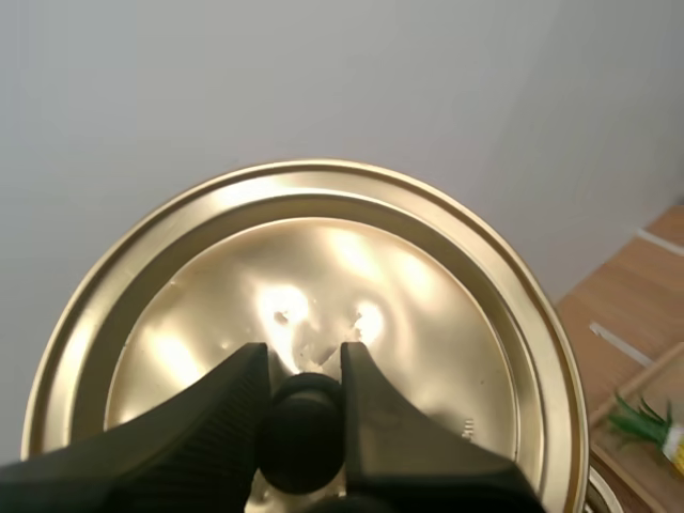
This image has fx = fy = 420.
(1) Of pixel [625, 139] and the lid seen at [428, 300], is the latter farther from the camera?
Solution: no
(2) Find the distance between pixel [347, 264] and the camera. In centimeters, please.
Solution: roughly 14.4 centimeters
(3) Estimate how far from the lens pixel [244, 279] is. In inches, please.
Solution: roughly 5.6 inches
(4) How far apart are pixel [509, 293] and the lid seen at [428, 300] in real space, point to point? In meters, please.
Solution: roughly 0.027 meters
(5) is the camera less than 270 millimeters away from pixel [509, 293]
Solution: yes
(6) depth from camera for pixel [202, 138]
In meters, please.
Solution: roughly 0.294 meters
